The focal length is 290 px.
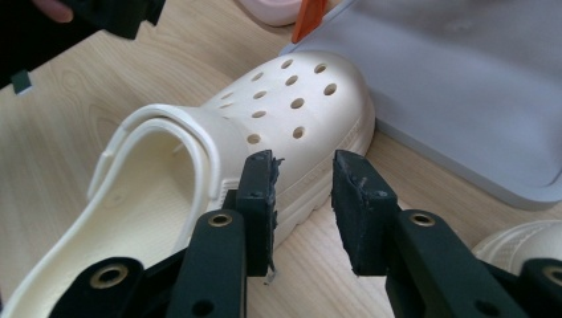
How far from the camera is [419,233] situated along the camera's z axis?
0.06 meters

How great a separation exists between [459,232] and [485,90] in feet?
0.37

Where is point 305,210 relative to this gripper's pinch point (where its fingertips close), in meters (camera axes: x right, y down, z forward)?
(0.007, 0.026, 0.073)

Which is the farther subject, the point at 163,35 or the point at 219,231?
the point at 163,35

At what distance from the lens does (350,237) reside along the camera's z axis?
0.08m

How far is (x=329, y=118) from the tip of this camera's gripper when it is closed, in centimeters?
6.4

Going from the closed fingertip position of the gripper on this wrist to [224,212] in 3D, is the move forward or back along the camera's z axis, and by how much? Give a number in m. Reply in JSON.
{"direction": "back", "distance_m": 0.039}

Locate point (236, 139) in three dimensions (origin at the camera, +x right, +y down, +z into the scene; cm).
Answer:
(-2.0, -0.9, 13.1)

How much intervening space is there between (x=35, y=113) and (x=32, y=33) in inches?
7.14

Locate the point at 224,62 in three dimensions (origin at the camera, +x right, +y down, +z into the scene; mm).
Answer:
(-60, -103, 310)

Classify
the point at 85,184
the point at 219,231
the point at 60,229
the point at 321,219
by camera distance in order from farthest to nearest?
the point at 85,184 → the point at 60,229 → the point at 321,219 → the point at 219,231

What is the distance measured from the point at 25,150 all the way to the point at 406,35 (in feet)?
1.30

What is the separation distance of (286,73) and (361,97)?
1.94 inches

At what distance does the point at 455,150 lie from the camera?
19.4 cm

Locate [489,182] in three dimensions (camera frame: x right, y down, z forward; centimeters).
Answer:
(13.0, 1.5, 17.8)

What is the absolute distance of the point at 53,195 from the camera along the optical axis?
0.26 meters

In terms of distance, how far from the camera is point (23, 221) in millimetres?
246

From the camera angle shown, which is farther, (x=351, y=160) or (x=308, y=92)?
(x=308, y=92)

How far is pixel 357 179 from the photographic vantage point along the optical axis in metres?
0.08

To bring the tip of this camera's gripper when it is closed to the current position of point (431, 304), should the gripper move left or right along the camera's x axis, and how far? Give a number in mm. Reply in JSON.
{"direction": "right", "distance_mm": 18}

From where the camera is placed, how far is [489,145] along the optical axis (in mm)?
191

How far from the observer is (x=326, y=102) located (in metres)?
0.17

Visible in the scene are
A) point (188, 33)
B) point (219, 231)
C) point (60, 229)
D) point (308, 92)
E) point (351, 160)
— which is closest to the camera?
point (219, 231)

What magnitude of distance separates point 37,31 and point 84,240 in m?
0.41

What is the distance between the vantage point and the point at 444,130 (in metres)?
0.20

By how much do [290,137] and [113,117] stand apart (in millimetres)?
231

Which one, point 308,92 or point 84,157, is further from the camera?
point 84,157
